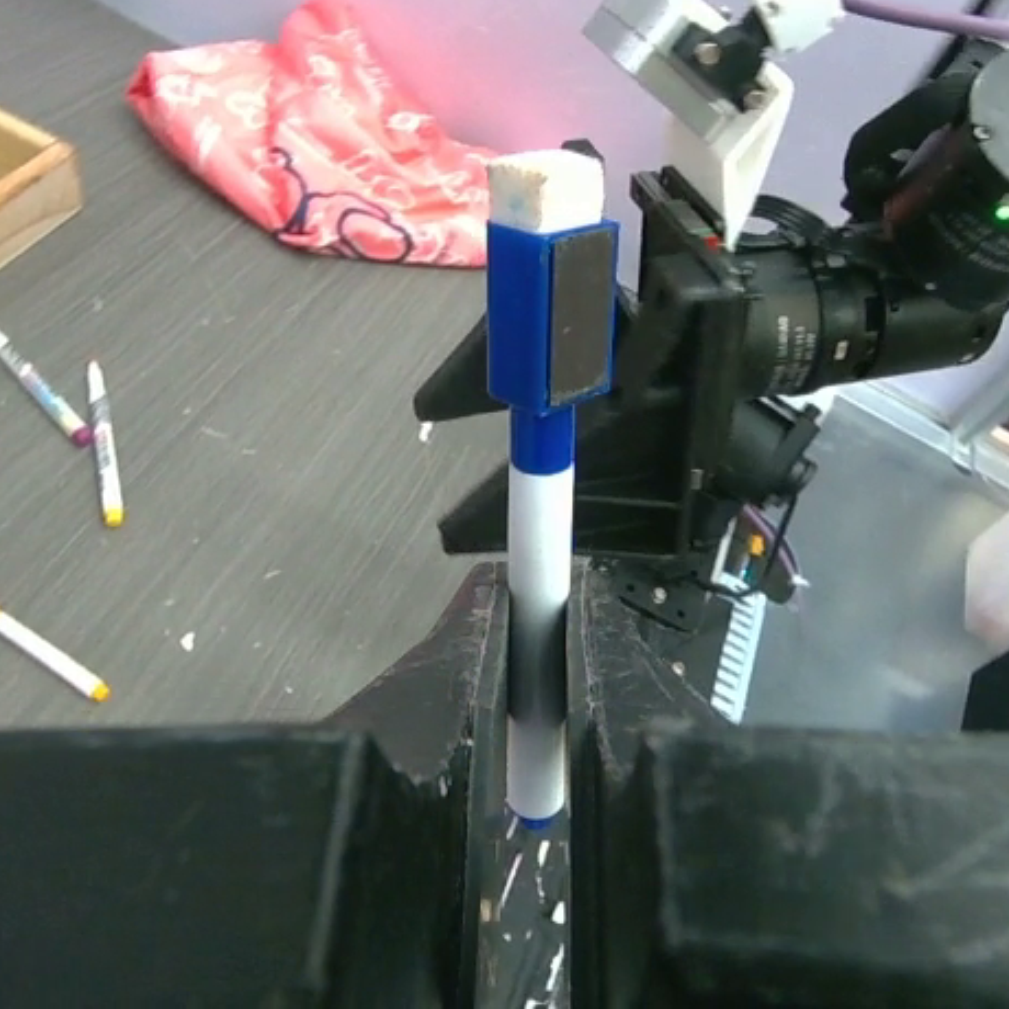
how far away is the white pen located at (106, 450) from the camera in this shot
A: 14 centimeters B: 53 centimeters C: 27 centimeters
B
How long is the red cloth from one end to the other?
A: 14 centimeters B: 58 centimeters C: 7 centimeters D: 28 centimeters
D
